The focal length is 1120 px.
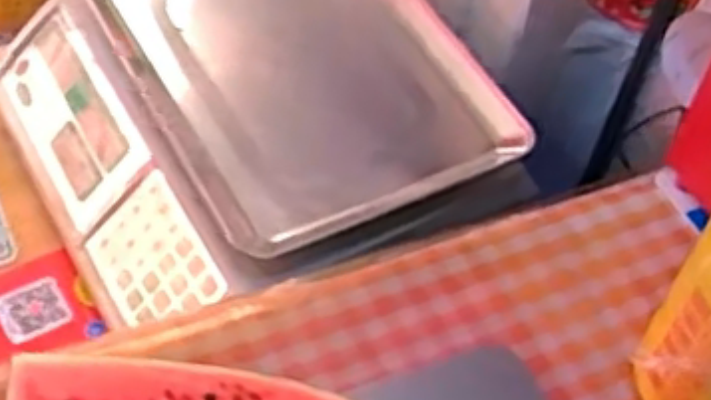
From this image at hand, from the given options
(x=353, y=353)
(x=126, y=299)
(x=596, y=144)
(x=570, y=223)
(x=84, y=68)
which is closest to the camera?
(x=353, y=353)

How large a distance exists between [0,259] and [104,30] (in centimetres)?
19.1

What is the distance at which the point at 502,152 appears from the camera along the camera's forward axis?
0.77 metres

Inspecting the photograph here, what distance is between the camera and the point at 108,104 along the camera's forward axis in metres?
0.84

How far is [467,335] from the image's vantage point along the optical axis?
64.1 cm

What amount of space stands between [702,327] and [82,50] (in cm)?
51.8

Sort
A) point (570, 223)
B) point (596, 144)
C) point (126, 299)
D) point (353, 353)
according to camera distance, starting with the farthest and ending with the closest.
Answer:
1. point (596, 144)
2. point (126, 299)
3. point (570, 223)
4. point (353, 353)

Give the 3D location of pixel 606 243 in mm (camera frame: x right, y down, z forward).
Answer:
(154, 27, 693)

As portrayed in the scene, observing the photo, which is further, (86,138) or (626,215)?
(86,138)

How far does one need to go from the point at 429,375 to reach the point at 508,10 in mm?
364

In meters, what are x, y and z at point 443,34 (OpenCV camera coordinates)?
(0.065, -0.122, 0.827)

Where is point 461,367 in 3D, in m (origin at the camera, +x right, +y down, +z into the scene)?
(0.058, 0.093, 0.625)

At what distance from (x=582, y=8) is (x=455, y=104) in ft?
0.50

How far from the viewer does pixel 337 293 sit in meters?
0.64

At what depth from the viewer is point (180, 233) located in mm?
759

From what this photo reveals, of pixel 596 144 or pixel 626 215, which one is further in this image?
pixel 596 144

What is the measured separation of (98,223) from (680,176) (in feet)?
1.31

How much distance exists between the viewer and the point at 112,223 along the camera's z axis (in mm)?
788

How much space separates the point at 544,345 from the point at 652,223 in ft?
0.40

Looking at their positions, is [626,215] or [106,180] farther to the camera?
[106,180]

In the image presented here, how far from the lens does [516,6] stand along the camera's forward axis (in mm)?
870

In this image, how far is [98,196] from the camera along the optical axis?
81.1 cm

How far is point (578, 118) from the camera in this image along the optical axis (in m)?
0.96
